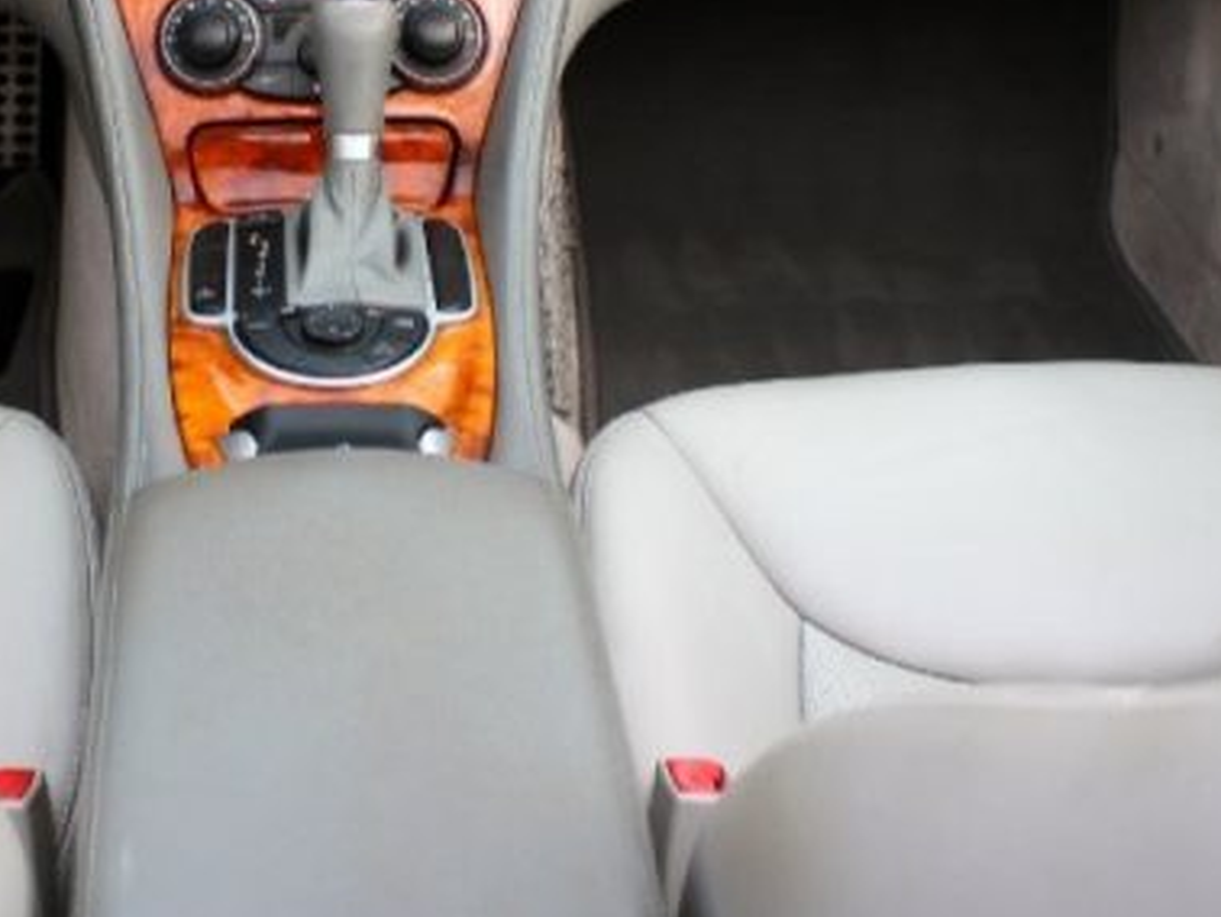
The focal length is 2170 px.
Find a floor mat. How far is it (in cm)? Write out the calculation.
Position in the image: (851, 172)
Edge pixels: (579, 217), (1109, 133)
Size in the image = √((1109 − 579)² + (217 − 133)²) = 537 px
True size ≈ 43.6 cm
Depth = focal length × true size / size in the image = 2170 × 43.6 / 537 = 176.2 cm
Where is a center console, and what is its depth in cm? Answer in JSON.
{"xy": [321, 37], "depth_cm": 119.9}
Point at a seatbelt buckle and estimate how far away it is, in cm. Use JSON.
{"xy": [40, 850], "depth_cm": 84.9}
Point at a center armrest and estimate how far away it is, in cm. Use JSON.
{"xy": [360, 757], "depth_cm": 78.9}
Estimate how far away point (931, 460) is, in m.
1.09
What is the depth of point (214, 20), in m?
1.26
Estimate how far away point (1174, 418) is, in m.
1.10
